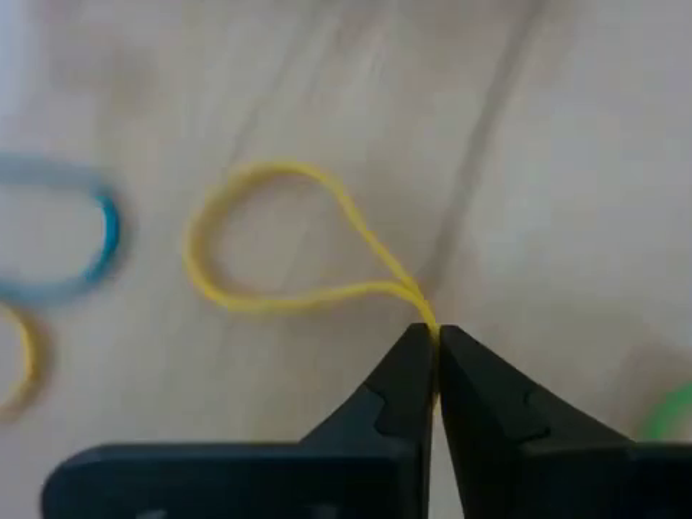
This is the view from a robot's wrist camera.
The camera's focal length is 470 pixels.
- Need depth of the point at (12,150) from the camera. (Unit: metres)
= 0.127
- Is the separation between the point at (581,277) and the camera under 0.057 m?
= No
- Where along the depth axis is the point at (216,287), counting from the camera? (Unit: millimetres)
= 126
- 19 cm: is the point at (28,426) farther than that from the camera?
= No
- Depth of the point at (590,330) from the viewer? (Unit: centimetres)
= 12.1
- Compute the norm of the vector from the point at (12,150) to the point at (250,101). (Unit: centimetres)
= 6.1
